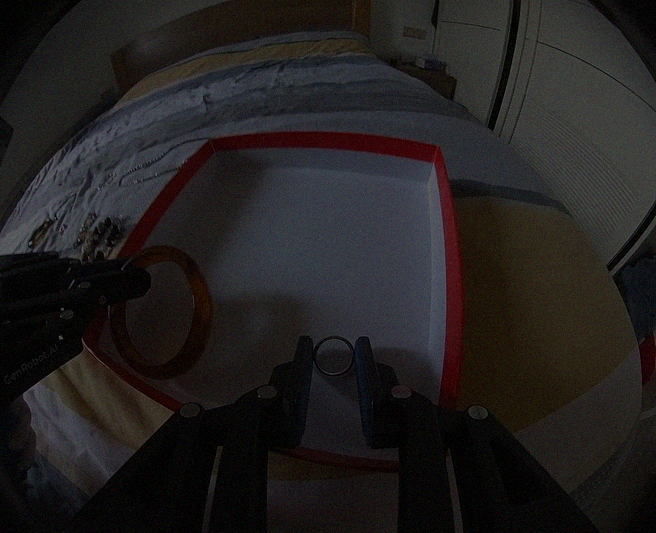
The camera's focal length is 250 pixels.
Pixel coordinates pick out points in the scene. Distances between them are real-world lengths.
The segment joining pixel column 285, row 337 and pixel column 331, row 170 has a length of 14.5 cm.
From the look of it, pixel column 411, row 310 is 13.9 cm from the camera.
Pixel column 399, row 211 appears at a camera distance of 17.8 cm.
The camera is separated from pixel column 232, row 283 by 15.3 cm.
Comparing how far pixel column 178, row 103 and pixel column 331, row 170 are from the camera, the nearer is pixel column 331, row 170.
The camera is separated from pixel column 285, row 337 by 13.5 cm.
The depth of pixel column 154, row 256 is 12.0 cm.
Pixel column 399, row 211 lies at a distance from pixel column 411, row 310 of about 7.8 cm.
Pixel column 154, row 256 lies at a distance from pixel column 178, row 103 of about 70.5 cm.
